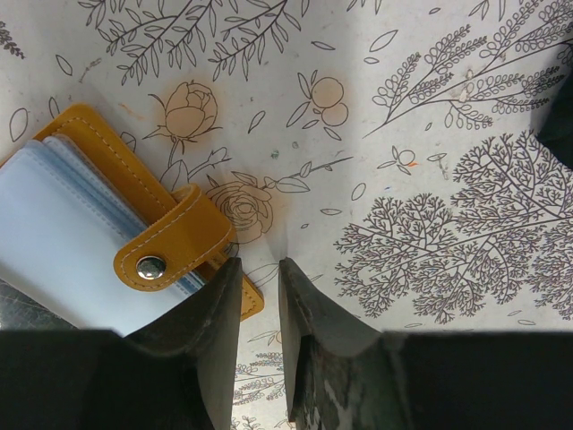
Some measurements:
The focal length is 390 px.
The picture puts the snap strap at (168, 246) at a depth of 0.124 m.
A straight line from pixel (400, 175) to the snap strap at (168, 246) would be 0.084 m long.
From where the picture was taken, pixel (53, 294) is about 0.140 m away.
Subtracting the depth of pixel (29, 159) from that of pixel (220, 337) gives -0.026 m.
